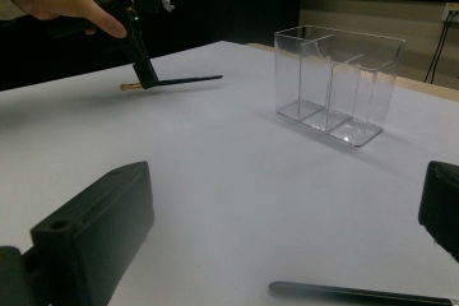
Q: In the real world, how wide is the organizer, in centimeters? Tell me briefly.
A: Approximately 13.0 cm.
